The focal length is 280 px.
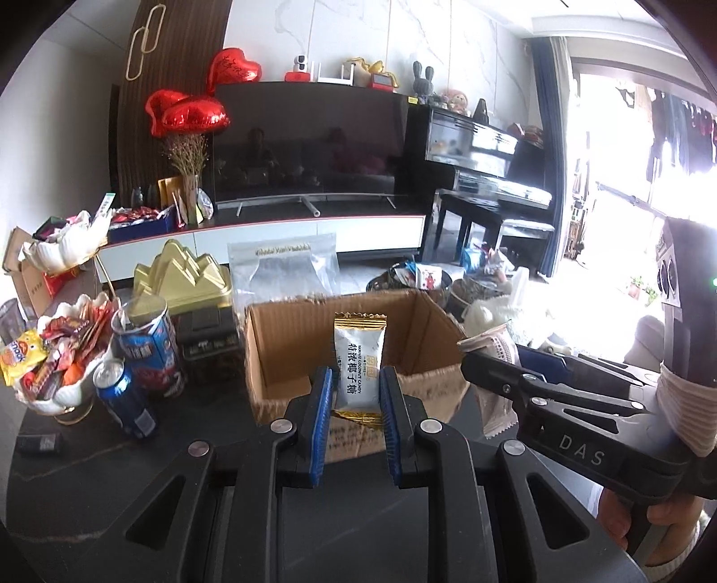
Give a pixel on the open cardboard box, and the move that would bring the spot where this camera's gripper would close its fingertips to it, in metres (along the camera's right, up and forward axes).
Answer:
[287,341], offset (-0.090, -0.014, 0.229)

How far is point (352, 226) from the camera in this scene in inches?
57.79

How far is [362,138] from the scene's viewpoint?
148.5cm

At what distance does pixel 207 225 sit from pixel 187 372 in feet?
3.610

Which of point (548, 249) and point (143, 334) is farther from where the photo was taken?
point (548, 249)

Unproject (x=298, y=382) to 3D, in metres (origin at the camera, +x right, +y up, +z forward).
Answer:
(-0.085, -0.117, 0.399)

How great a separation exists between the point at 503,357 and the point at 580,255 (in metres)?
3.914

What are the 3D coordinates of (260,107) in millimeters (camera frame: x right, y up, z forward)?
(-524, 1092, 1170)

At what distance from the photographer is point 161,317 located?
0.310 meters

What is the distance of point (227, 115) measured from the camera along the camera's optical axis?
1.125 m

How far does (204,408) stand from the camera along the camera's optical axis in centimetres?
35.1

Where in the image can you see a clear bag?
(282, 274)

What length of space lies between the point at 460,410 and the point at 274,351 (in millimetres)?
296

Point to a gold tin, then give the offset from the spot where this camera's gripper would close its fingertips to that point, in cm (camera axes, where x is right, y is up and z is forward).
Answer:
(184,278), offset (-29.0, 8.0, 27.3)

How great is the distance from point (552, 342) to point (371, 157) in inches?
59.71

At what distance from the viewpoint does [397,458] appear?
0.068 meters

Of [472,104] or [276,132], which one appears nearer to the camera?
[276,132]

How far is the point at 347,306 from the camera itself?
1.179ft

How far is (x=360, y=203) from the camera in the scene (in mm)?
1681

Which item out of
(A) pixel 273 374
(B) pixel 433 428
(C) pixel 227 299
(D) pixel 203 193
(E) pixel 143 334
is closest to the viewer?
(B) pixel 433 428
